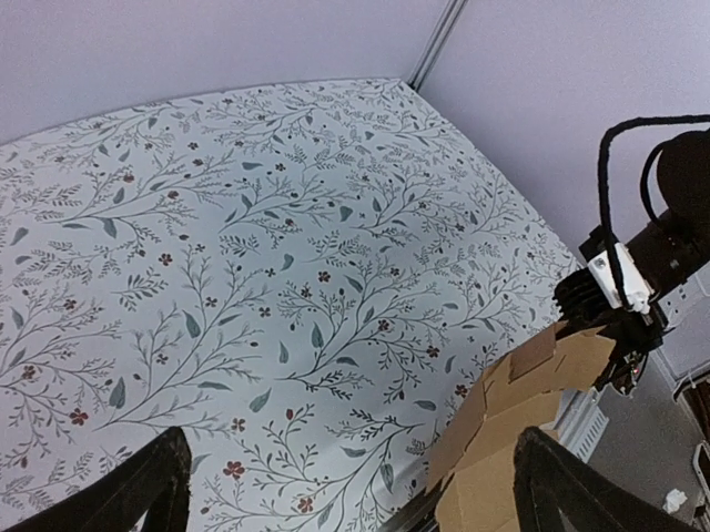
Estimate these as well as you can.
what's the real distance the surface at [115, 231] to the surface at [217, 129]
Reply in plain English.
The vector from the surface at [115, 231] to the surface at [217, 129] has a length of 25.2cm.
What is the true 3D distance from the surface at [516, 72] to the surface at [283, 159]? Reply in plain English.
The distance from the surface at [516, 72] to the surface at [283, 159] is 58.3cm.
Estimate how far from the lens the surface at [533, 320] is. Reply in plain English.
The surface at [533, 320] lies at roughly 56.3cm from the camera.
